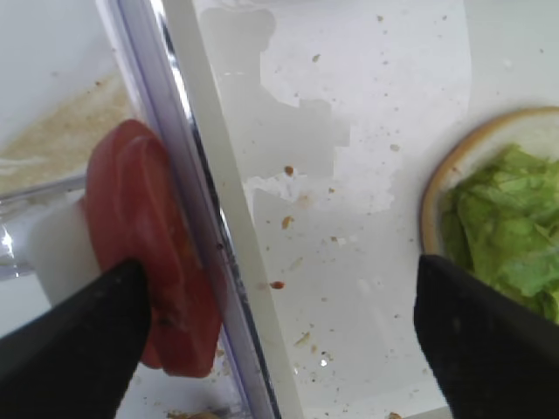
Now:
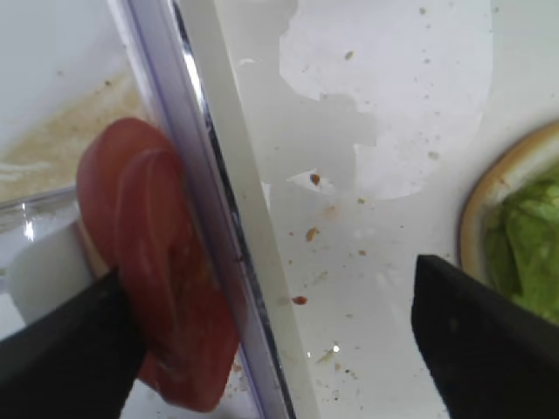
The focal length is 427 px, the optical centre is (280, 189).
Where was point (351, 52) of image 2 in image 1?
[318, 55]
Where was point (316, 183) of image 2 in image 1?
[290, 175]
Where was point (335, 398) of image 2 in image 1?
[313, 380]
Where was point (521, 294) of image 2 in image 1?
[472, 269]
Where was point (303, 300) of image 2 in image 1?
[280, 285]
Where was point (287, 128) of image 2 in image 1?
[263, 124]
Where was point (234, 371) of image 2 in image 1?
[217, 355]
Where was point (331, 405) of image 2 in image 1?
[309, 387]
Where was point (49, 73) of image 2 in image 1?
[44, 74]
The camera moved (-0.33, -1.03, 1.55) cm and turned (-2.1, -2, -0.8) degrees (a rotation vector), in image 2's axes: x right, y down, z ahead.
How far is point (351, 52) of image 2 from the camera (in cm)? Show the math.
Same point in image 1: (318, 55)
Lens distortion: small
Without the rotation = (318, 55) rotated by (2.1, 2, 0.8) degrees = (336, 38)
Disparity in x = 336 - 351 = -15 px
Pixels from centre = 336 - 280 = 56 px
Depth = (focal length * move right - pixels from centre * move ahead) / disparity = (427 * (-0.33) - 56 * 1.55) / (-15) = (-140.91 - 86.8) / (-15) = -227.71 / (-15) = 15.2 cm
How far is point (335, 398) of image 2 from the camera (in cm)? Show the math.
Same point in image 1: (313, 380)
Lens distortion: small
Without the rotation = (313, 380) rotated by (2.1, 2, 0.8) degrees = (325, 363)
Disparity in y = 363 - 398 = -35 px
Pixels from centre = 363 - 189 = 174 px
Depth = (focal length * move down - pixels from centre * move ahead) / disparity = (427 * (-1.03) - 174 * 1.55) / (-35) = (-439.81 - 269.7) / (-35) = -709.51 / (-35) = 20.3 cm
